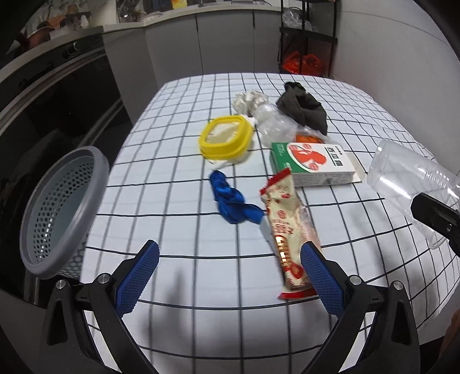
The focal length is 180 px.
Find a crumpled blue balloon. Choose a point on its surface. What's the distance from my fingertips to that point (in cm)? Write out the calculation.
Where the fingertips would meet: pixel (229, 238), depth: about 13.1 cm
Crumpled blue balloon: pixel (230, 201), depth: about 16.2 cm
Ahead = object depth - fingertip depth = 16.2 - 13.1 = 3.1 cm
Right of the fingertips: about 0.1 cm
Down from the fingertips: about -2.6 cm
Total distance = sqrt(ahead^2 + right^2 + down^2) = sqrt(3.1^2 + 0.1^2 + (-2.6)^2) = 4.0 cm
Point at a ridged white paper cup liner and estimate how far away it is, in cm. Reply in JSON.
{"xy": [249, 101], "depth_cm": 26.0}
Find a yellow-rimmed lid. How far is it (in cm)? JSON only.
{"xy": [226, 138], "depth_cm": 21.9}
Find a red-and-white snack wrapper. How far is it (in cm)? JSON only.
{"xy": [287, 230], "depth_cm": 13.6}
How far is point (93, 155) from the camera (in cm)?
22.9
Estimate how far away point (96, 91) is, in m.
0.454
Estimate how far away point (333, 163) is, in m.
0.176
